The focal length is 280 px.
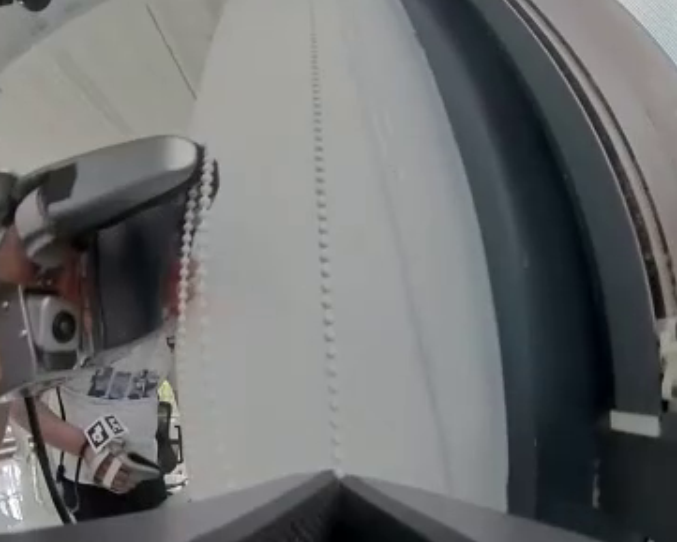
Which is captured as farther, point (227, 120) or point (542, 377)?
point (227, 120)

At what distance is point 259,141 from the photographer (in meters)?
0.235

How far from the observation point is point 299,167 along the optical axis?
0.224 meters

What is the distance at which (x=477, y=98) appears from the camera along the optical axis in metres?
0.209

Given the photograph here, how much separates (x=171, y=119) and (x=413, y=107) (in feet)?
7.398

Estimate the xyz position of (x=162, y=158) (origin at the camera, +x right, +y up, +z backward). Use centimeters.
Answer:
(-8.0, 5.5, -12.1)

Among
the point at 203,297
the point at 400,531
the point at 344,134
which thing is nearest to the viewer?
the point at 400,531

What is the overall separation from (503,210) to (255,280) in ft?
0.575

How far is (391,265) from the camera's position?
195mm

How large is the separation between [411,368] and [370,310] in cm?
4.7

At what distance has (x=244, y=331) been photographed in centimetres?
18.1

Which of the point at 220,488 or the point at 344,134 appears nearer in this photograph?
the point at 220,488

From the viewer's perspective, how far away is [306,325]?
7.18 inches

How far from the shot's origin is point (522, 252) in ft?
0.547

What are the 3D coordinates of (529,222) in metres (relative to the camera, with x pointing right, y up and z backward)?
(0.125, 0.037, -0.171)

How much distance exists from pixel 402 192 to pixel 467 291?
88mm

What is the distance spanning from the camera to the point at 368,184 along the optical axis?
0.217 m
